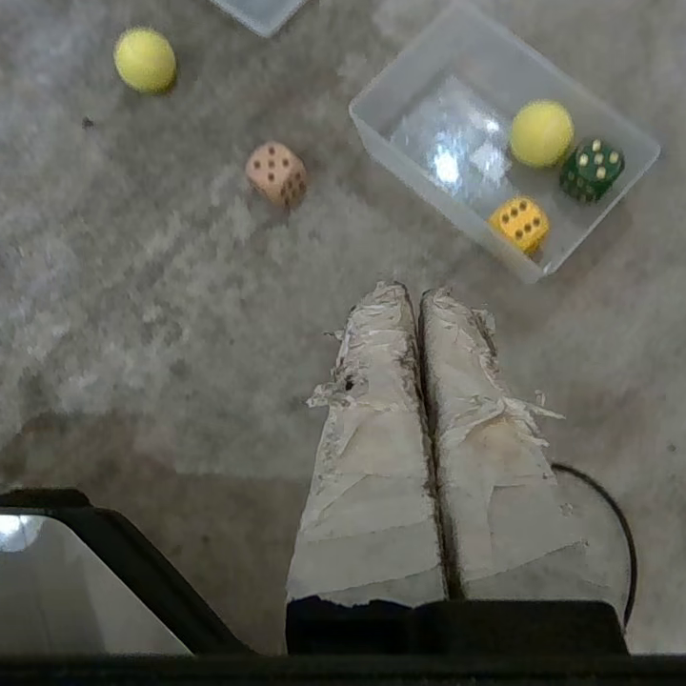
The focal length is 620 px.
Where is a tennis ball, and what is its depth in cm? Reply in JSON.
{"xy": [542, 133], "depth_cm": 62.6}
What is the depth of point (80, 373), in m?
0.666
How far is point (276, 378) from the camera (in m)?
0.653
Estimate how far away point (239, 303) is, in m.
0.671
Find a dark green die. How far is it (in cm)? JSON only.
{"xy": [593, 169], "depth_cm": 62.2}
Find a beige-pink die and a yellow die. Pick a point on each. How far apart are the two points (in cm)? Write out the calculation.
Beige-pink die: pixel (276, 173), depth ≈ 64.6 cm
Yellow die: pixel (518, 224), depth ≈ 61.5 cm
Gap across the image ≈ 25.4 cm
Depth gap = 64.6 − 61.5 = 3.1 cm
Total distance = √(gap across the image² + depth gap²) = √(25.4² + 3.1²) = 25.6 cm
